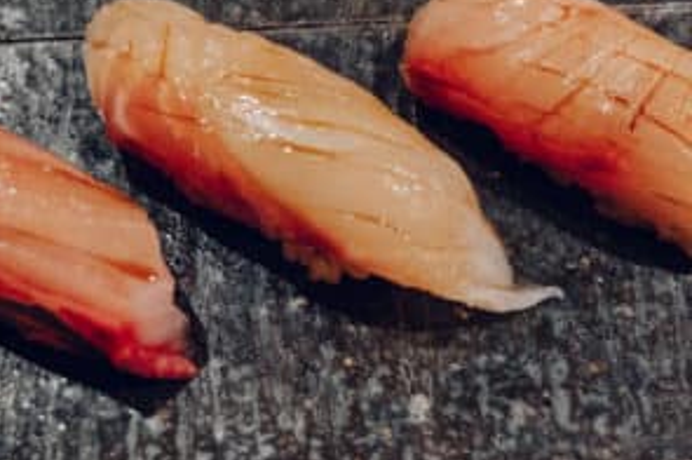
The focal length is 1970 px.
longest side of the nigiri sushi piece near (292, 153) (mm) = 68
